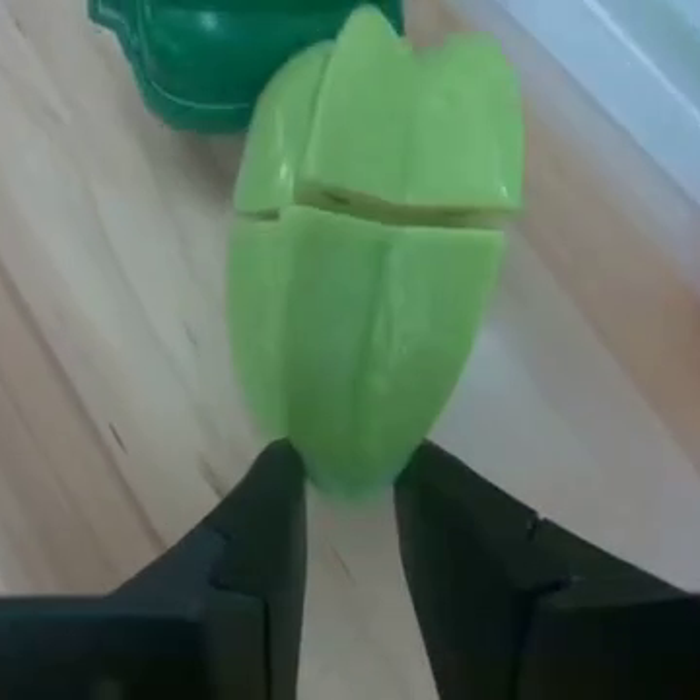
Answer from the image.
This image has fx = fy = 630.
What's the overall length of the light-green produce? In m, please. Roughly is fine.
I'd put the light-green produce at 0.07 metres.
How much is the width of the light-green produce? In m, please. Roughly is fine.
The light-green produce: about 0.04 metres.
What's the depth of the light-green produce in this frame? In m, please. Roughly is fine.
Somewhere near 0.09 metres.
